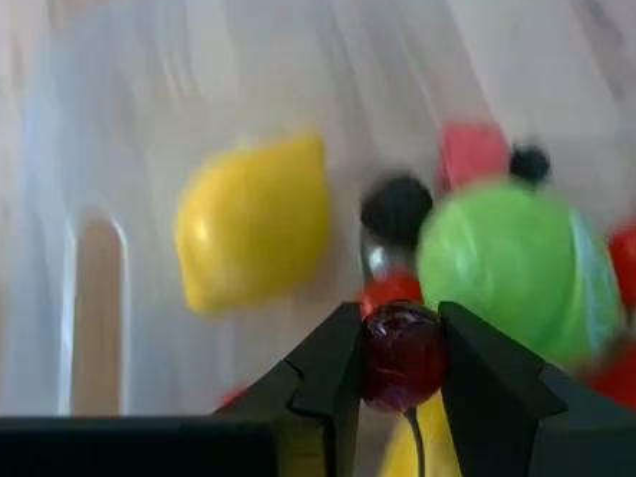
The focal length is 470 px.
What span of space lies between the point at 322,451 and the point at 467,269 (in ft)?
0.220

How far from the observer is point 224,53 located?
18.5 cm

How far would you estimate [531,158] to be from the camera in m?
0.138

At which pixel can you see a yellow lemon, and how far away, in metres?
(251,220), 0.127 metres

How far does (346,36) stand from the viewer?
178mm

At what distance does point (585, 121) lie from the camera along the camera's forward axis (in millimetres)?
152

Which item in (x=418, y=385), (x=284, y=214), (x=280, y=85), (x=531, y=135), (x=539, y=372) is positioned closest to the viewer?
(x=539, y=372)

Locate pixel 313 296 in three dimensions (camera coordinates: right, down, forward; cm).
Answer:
(-0.1, 1.9, 15.6)

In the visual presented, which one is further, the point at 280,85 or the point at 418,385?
the point at 280,85

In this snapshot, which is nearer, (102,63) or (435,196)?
(435,196)

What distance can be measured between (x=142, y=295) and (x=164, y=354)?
0.022 m

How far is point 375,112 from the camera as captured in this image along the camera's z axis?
168mm

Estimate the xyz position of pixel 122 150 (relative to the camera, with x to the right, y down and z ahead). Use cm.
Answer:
(-7.3, -3.3, 18.3)

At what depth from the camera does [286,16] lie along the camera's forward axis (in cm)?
18.5

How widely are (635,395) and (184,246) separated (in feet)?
0.411

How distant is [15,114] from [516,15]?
7.80 inches

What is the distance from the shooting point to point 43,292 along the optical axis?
174 mm

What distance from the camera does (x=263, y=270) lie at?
13.3 centimetres
